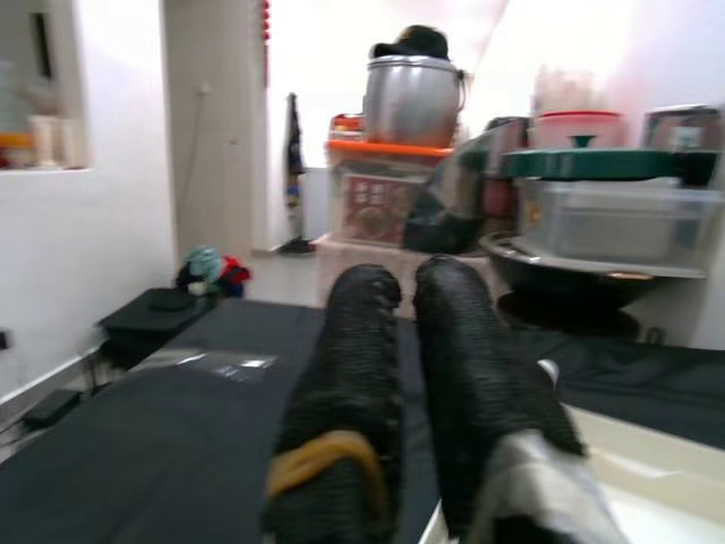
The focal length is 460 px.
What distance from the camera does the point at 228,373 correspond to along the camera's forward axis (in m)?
0.52

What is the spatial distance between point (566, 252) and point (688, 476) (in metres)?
0.47

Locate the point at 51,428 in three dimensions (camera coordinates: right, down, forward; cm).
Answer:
(-27.9, 14.4, 40.3)

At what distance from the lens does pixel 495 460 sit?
2.64 inches

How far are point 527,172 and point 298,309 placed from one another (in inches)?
19.41

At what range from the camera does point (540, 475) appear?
63 mm

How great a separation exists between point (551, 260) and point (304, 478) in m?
0.80

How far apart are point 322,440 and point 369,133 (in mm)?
1179

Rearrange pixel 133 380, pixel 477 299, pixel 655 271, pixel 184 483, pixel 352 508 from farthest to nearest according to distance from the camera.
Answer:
pixel 655 271 → pixel 133 380 → pixel 184 483 → pixel 477 299 → pixel 352 508

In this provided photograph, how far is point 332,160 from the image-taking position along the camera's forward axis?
1160 millimetres

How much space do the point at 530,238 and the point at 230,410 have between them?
2.157ft

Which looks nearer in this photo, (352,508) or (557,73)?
(352,508)

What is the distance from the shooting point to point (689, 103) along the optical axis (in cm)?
81.8

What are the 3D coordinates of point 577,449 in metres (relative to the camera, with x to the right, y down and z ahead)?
(0.031, 0.027, 0.068)

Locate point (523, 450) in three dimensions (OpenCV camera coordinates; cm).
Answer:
(2.3, 2.7, 6.6)

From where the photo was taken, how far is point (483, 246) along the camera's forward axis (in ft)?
3.00

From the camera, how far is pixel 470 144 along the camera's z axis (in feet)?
3.65

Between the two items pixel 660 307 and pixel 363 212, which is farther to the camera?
pixel 363 212

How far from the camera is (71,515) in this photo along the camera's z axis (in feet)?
1.04

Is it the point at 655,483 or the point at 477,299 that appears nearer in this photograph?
the point at 477,299

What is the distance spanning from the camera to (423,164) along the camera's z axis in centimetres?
111.3

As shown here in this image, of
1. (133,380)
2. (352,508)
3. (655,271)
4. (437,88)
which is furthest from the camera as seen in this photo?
(437,88)

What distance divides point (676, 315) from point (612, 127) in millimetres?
445
